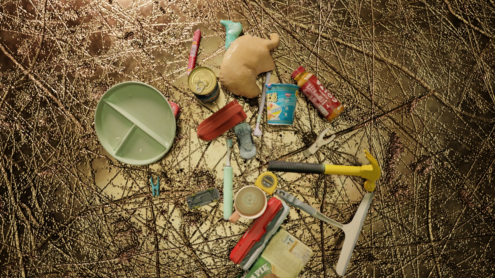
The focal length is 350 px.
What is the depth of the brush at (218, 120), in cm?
97.5
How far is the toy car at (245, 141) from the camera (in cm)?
99.2
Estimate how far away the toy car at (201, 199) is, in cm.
97.1
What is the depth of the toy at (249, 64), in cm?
99.2
